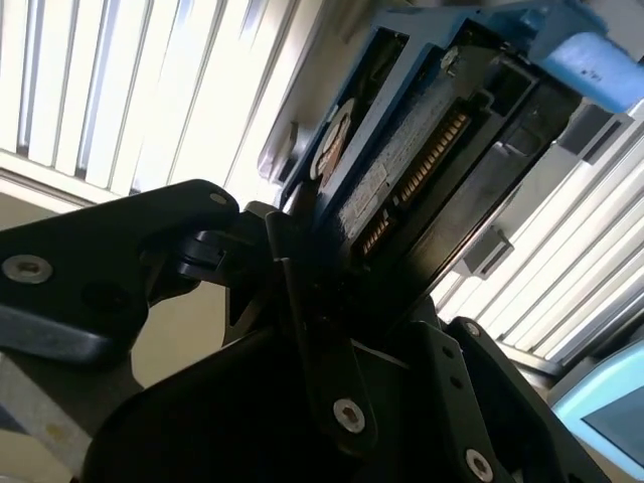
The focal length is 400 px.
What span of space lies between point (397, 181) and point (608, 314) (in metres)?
0.38

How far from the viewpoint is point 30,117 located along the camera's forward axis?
277 millimetres

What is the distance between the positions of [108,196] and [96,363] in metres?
0.28

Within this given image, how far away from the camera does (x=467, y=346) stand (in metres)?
0.11

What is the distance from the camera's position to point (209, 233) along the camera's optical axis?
10.4cm

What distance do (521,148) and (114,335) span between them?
0.09 metres

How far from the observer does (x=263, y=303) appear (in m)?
0.10

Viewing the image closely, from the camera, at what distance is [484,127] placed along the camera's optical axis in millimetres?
87

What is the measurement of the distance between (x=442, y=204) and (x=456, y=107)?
0.074 ft

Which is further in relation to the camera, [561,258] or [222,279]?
[561,258]

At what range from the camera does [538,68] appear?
81mm

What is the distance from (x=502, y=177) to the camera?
0.09 metres

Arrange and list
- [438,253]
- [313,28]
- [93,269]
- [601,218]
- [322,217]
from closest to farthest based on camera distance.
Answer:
1. [93,269]
2. [438,253]
3. [322,217]
4. [313,28]
5. [601,218]

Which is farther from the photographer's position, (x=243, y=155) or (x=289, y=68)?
(x=243, y=155)

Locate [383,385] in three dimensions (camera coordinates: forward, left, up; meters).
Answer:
(0.087, -0.014, -0.032)

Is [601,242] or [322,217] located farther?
[601,242]

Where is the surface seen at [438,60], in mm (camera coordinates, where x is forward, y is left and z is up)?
(105, -31, 47)

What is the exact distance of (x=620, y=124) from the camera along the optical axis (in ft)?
0.81

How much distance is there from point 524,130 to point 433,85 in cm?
2.8

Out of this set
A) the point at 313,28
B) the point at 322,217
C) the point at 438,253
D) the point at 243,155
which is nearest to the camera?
the point at 438,253

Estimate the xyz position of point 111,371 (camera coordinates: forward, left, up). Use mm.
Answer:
(66, 35, -22)

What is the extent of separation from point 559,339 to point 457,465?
15.34 inches

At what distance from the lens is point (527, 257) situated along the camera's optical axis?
1.102 feet
